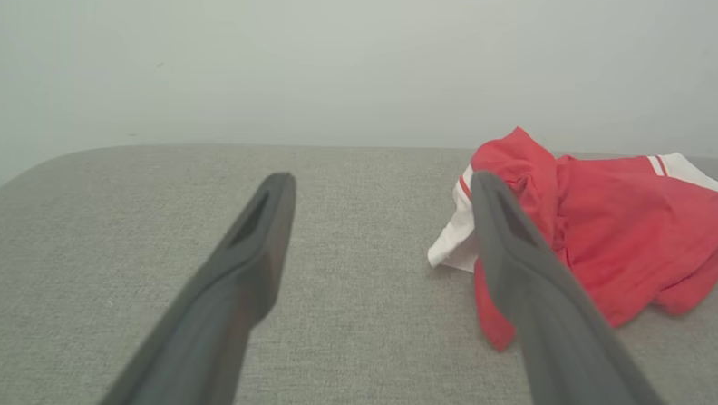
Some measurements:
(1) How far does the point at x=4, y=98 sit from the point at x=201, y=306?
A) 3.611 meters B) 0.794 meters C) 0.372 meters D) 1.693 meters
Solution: B
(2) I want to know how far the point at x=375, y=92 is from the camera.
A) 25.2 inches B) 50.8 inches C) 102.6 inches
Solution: A
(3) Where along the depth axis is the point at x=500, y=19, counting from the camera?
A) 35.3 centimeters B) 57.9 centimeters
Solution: B
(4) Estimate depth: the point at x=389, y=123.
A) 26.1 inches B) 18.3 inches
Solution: A
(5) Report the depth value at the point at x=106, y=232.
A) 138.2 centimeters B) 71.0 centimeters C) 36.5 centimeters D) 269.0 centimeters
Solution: C
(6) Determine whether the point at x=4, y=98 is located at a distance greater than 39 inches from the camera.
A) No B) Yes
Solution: A
